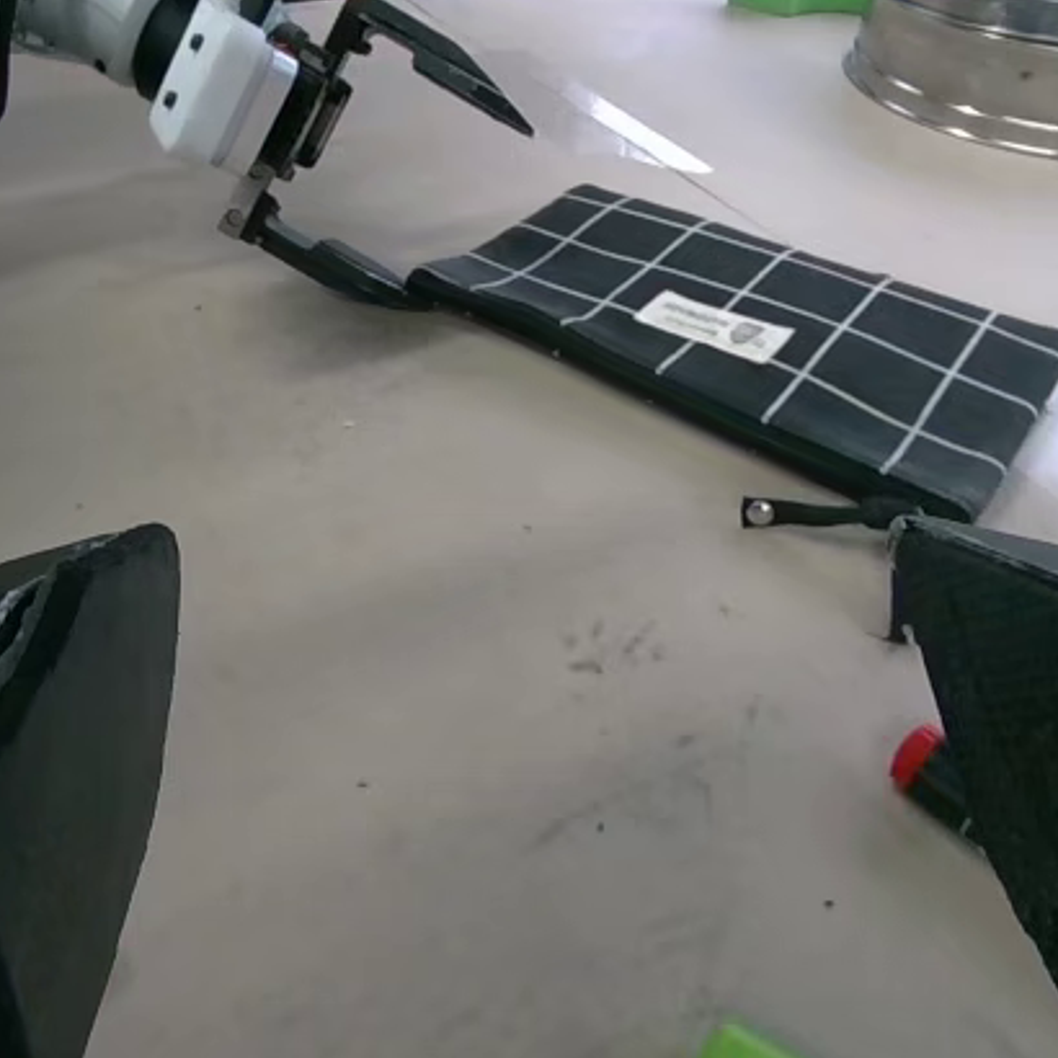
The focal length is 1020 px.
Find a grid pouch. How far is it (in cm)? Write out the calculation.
Pixel: (896, 393)
Edge pixels: (415, 274), (1011, 460)
Span in the image = √((1011 - 415)² + (460 - 274)²) = 624 px
Actual span ≈ 20.1 cm
Depth = focal length · actual span / span in the image = 1020 · 20.1 / 624 = 32.9 cm
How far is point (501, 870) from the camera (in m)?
0.21
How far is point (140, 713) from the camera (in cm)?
8.8
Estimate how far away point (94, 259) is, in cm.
40.8
